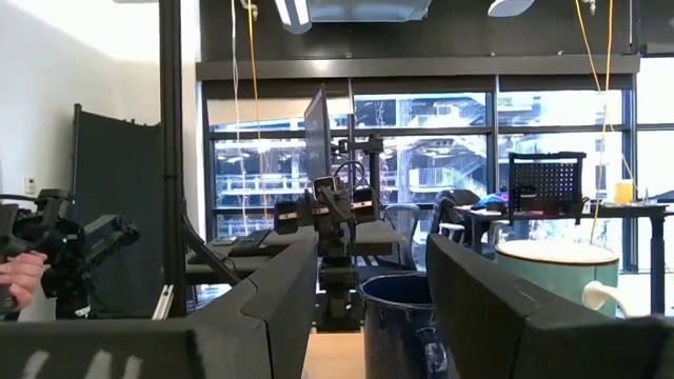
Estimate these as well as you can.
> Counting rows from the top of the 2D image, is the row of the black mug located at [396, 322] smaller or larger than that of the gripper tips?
larger
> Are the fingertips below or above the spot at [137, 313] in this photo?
above
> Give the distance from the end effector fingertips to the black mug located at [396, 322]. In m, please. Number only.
0.178
